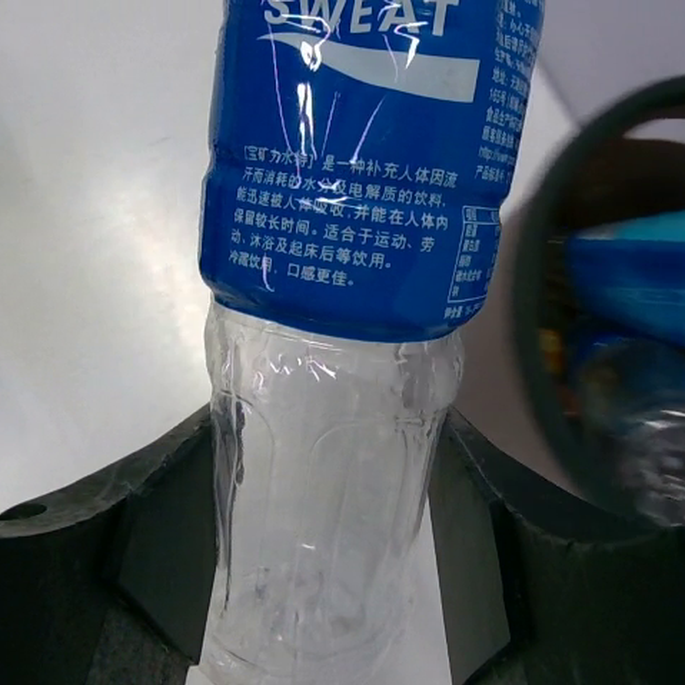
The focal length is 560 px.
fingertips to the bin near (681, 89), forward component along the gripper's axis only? Approx. 13.6 centimeters.
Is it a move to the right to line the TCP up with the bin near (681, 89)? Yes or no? yes
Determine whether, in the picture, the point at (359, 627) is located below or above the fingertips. Below.
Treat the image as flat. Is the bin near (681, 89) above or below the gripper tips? Above.
